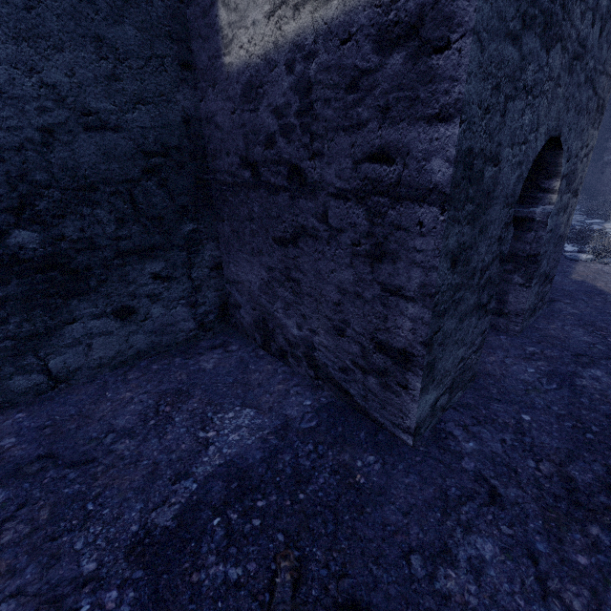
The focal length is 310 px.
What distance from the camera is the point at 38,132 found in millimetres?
2242

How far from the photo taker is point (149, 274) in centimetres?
301

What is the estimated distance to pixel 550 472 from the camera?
1.91 meters

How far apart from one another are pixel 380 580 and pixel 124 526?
136 centimetres

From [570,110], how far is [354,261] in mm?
2197

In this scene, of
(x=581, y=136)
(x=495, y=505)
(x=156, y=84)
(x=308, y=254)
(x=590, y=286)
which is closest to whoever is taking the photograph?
(x=495, y=505)

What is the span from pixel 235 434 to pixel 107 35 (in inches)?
125

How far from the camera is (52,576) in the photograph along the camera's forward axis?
1.46 m

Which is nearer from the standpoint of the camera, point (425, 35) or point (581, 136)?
point (425, 35)

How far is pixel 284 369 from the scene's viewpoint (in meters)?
2.99

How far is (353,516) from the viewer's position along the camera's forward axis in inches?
66.5

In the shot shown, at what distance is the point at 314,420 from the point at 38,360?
241 centimetres

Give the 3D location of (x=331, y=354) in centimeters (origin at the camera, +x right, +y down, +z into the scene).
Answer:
(21, 40, 247)

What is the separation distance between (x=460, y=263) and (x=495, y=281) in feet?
2.51

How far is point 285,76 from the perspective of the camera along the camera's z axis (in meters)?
2.00

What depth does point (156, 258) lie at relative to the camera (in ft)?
9.86

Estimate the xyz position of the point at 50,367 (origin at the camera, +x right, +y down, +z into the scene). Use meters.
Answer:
(-2.24, 0.54, 2.68)

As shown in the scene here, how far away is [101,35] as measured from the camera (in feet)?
7.61

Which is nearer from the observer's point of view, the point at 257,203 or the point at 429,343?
the point at 429,343

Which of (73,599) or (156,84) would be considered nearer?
(73,599)

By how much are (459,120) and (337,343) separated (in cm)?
157

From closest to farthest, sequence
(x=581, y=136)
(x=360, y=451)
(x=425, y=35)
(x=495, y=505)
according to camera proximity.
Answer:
1. (x=425, y=35)
2. (x=495, y=505)
3. (x=360, y=451)
4. (x=581, y=136)

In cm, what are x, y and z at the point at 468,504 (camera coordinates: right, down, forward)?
(93, 113, 174)
